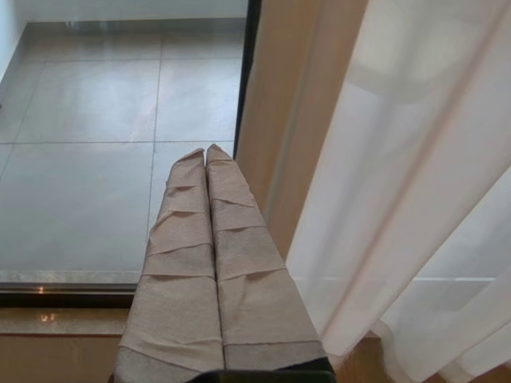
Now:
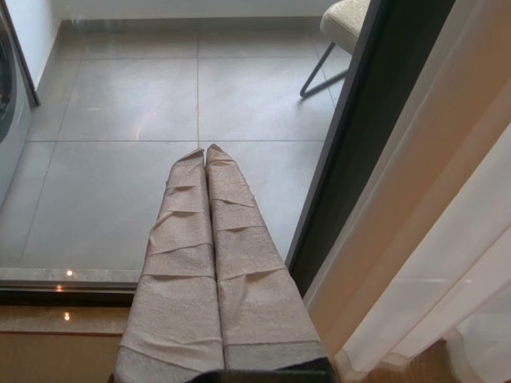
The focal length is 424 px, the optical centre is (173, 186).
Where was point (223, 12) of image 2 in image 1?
[187, 13]
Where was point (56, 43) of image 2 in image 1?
[20, 46]
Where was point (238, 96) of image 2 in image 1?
[197, 96]
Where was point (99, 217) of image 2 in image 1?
[50, 219]
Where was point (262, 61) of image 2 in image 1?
[224, 62]
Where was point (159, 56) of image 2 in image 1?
[122, 57]
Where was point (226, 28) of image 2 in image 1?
[190, 29]
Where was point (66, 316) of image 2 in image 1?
[10, 317]
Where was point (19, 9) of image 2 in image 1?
out of view
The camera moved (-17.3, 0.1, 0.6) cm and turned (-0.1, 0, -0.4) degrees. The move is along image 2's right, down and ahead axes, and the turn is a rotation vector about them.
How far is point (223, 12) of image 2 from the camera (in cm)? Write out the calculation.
Same point in image 1: (187, 13)
Lens distortion: small
With the camera's turn undone = (187, 13) rotated by (0.1, 0, 0.4) degrees = (188, 12)
Disparity in x = 188 - 223 = -35 px
Pixels from centre = 188 - 173 = 15 px
Depth = (focal length * move right - pixels from centre * move ahead) / disparity = (424 * (-17.3) - 15 * 0.6) / (-35) = (-7335.2 - 9) / (-35) = -7344.2 / (-35) = 209.8 cm
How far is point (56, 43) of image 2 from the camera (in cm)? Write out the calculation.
Same point in image 1: (20, 46)
Lens distortion: small
With the camera's turn undone = (20, 46) rotated by (0.1, 0, 0.4) degrees = (21, 44)
Disparity in x = 21 - 56 = -35 px
Pixels from centre = 21 - 173 = -152 px
Depth = (focal length * move right - pixels from centre * move ahead) / disparity = (424 * (-17.3) - (-152) * 0.6) / (-35) = (-7335.2 - (-91.2)) / (-35) = -7244 / (-35) = 207.0 cm
